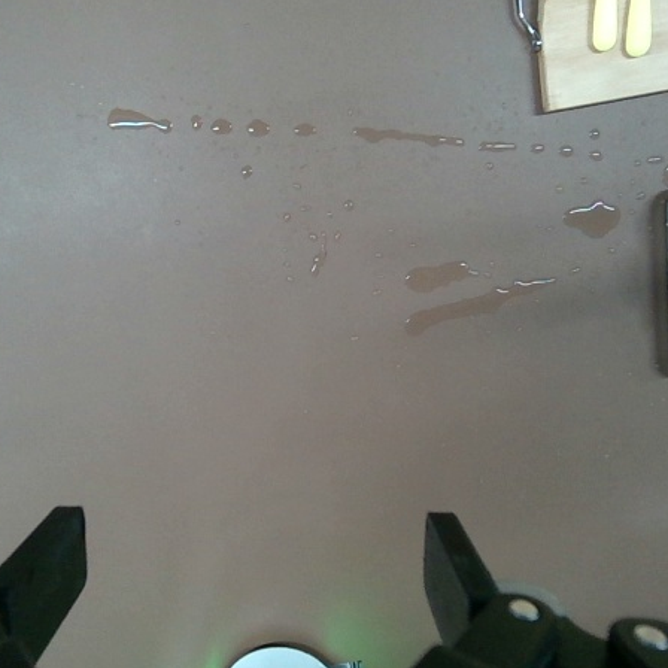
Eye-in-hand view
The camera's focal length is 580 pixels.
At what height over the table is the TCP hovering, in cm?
~46.0 cm
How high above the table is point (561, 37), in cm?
~1.7 cm
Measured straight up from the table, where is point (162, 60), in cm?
~0.0 cm
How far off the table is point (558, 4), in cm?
~1.7 cm
